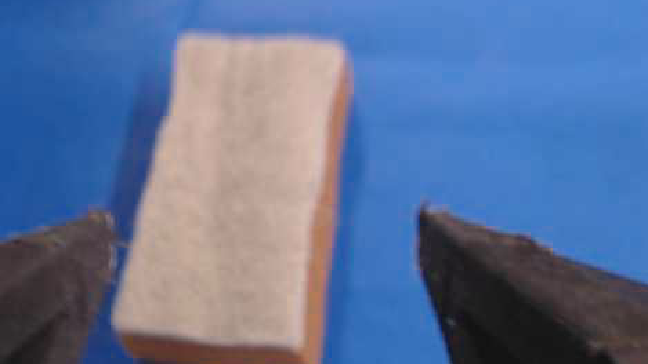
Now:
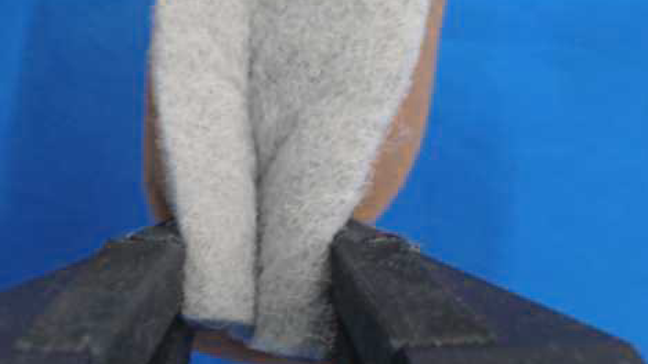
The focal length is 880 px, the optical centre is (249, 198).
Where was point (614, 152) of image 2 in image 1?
[569, 210]
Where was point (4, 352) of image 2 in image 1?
on the gripper
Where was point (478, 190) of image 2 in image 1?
hidden
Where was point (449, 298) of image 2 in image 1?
on the gripper
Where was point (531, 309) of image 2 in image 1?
on the gripper
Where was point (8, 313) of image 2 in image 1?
on the gripper
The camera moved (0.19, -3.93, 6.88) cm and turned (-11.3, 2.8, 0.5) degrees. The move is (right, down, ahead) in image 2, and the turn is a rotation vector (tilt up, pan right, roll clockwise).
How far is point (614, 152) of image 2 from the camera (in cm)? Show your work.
In image 1: (569, 210)
Lens distortion: small
Without the rotation = (569, 210) rotated by (11.3, -2.8, -0.5) degrees = (525, 33)
Shift in y = 33 - 152 = -119 px
Pixels from centre = 33 - 198 = -165 px
Depth = (focal length × move down - pixels from centre × move ahead) / shift = (880 × (-3.93) - (-165) × 6.88) / (-119) = (-3458.4 - (-1135.2)) / (-119) = -2323.2 / (-119) = 19.5 cm
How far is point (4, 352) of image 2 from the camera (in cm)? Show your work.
In image 1: it moves with the camera, so can't triangulate
Depth ≈ 9.8 cm
